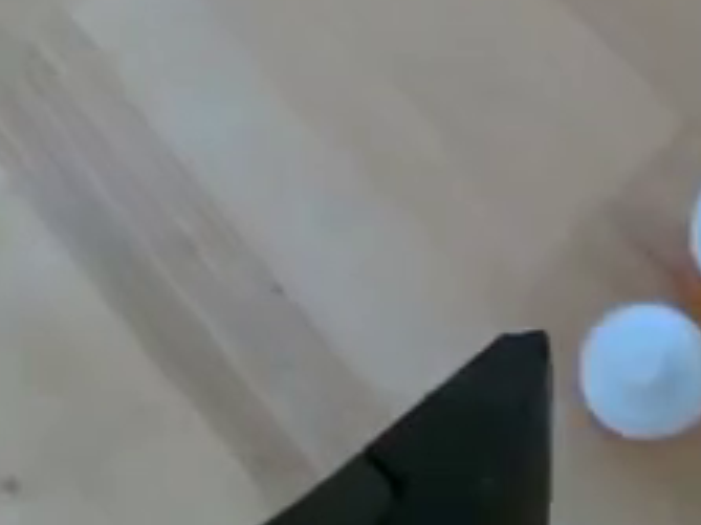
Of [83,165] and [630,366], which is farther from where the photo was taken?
[83,165]

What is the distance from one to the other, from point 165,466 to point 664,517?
8.1 centimetres

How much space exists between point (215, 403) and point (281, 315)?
0.018 m

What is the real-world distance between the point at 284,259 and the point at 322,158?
0.059 ft

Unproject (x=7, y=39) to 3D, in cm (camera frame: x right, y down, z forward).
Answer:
(-6.0, -4.1, 19.9)

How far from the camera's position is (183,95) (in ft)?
0.614

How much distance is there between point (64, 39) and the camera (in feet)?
0.642

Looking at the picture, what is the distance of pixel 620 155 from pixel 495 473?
10.2cm

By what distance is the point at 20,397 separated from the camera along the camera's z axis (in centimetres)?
18.8

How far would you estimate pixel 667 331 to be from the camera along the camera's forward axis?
4.79 inches

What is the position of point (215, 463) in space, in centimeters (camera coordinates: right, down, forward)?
(-2.0, 3.2, 17.7)

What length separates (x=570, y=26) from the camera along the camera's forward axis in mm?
169

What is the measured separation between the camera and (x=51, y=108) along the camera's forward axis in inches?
7.65

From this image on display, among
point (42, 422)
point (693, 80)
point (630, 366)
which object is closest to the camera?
point (630, 366)

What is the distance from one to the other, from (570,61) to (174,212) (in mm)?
72

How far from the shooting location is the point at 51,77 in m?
0.195

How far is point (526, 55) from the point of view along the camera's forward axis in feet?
0.560

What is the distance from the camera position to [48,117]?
19.4 cm

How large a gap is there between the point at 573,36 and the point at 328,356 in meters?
0.068

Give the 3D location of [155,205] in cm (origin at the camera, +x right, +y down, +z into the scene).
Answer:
(-3.2, -1.0, 18.6)

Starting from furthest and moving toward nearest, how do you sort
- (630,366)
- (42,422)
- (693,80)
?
(42,422), (693,80), (630,366)

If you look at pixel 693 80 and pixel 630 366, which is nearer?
pixel 630 366

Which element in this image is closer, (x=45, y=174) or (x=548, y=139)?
(x=548, y=139)
